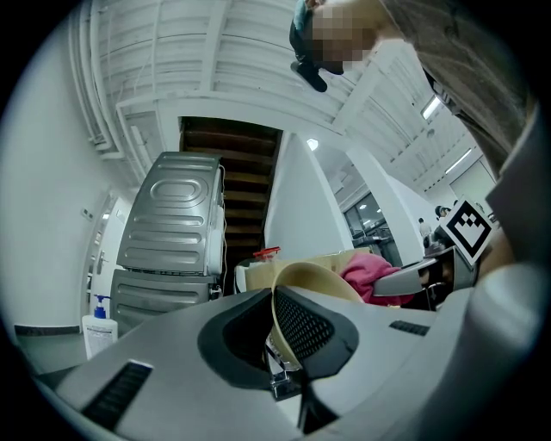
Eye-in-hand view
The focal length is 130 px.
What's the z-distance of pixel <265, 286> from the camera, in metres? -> That's 0.43 metres.
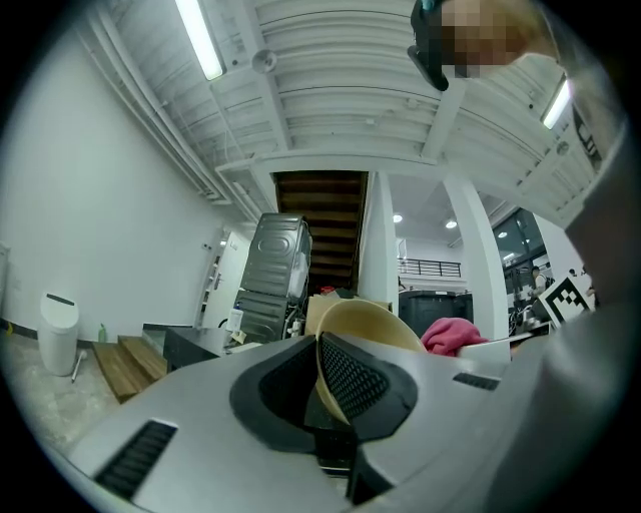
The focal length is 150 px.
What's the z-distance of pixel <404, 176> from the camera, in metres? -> That's 1.83 metres.
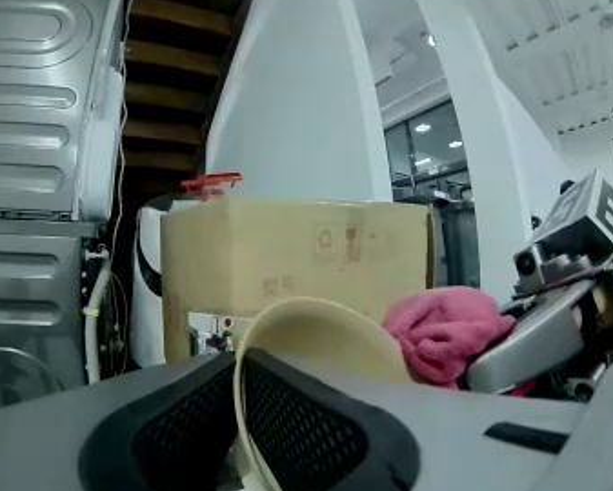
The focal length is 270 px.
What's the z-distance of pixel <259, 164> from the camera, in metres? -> That's 1.47 metres.
